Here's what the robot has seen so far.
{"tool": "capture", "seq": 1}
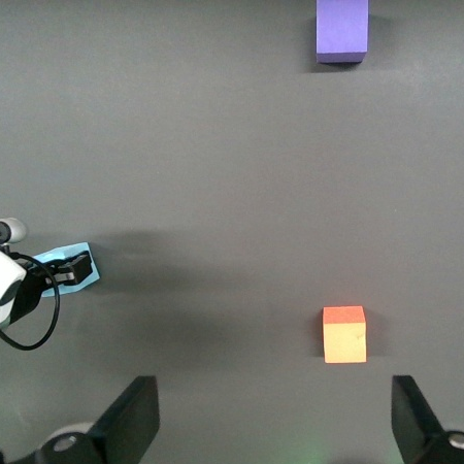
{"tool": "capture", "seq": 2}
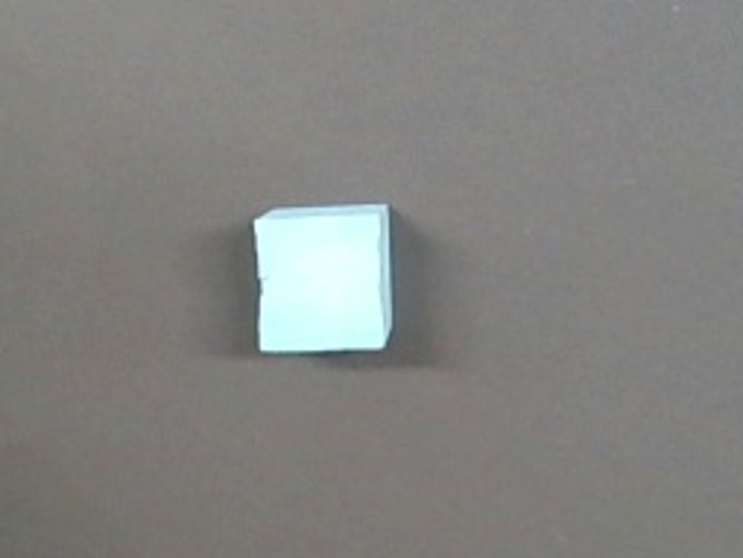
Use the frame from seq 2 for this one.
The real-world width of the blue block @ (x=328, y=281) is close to 7 centimetres.
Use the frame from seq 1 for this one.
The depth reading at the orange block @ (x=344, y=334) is 57 centimetres.
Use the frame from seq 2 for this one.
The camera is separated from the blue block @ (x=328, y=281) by 52 centimetres.
